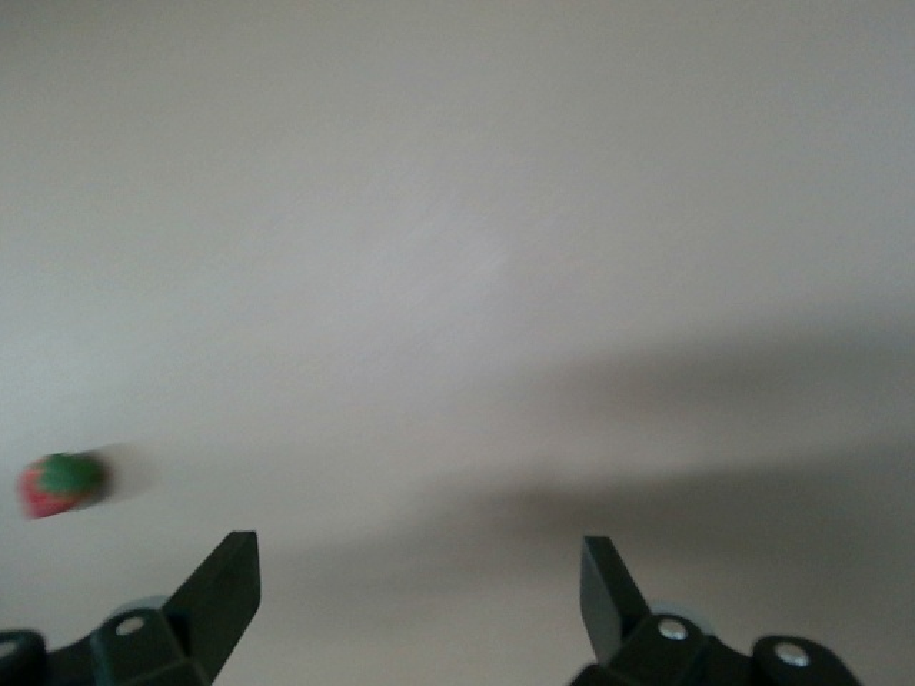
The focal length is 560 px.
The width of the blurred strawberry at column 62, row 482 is 3.2 cm.
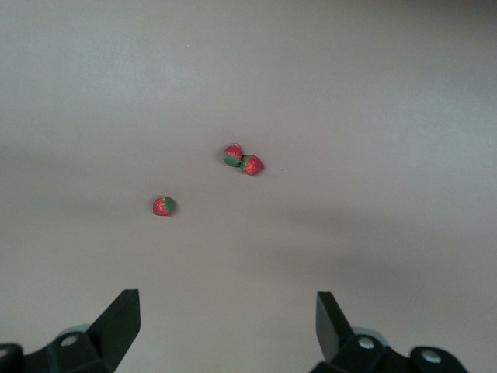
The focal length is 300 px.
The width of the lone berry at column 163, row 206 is 3.6 cm.
